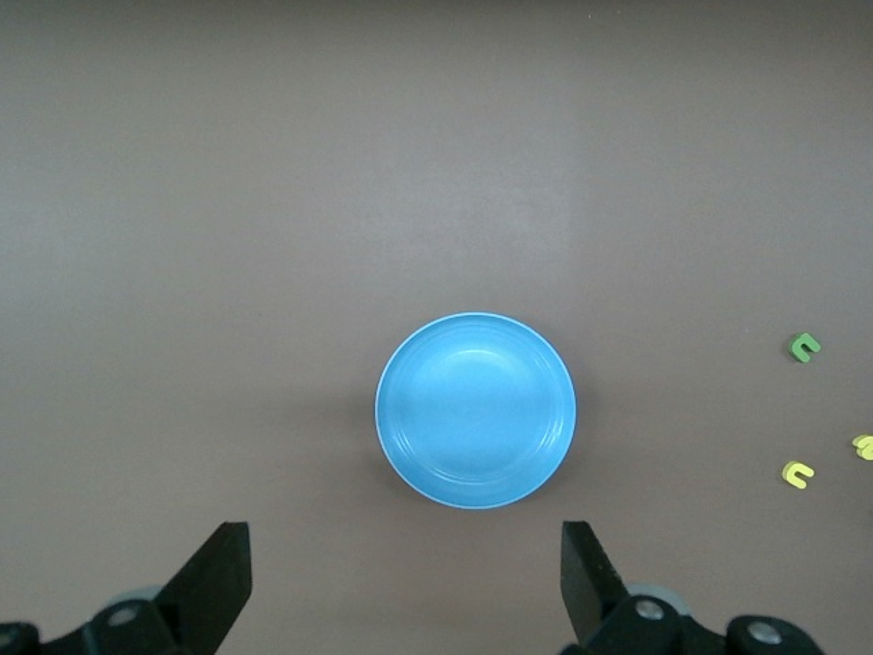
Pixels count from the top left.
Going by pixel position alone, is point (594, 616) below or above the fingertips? below
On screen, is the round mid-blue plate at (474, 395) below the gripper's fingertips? no
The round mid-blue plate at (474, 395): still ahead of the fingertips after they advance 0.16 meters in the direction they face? yes
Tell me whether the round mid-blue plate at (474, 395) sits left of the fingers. no
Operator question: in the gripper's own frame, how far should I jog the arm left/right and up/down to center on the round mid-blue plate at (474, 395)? 0.043 meters right, 0.032 meters down
